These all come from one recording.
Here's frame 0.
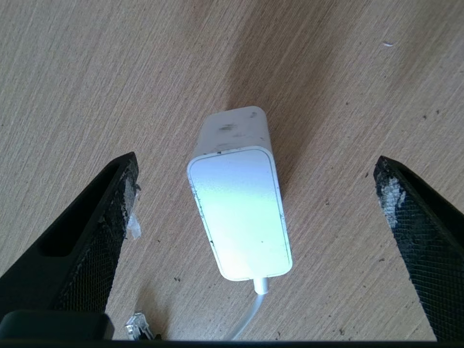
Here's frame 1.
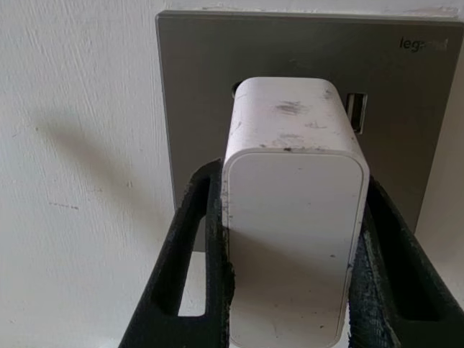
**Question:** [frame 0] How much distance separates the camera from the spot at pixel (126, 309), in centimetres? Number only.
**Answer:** 17.3

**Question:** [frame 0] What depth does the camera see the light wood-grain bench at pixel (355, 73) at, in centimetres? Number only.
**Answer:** 14.4

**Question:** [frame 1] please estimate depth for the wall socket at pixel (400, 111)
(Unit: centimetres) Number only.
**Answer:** 13.2

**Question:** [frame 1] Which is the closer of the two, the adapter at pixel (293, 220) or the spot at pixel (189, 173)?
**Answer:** adapter at pixel (293, 220)

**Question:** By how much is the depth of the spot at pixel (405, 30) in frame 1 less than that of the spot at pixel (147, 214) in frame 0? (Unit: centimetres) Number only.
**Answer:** 4.4

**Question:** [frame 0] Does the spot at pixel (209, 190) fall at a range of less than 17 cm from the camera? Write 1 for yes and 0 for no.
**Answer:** 1

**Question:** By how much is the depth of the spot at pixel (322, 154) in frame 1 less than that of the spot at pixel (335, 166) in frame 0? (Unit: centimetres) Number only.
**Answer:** 5.8

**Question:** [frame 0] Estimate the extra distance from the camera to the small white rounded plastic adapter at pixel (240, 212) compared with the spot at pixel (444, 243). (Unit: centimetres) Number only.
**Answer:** 2.8

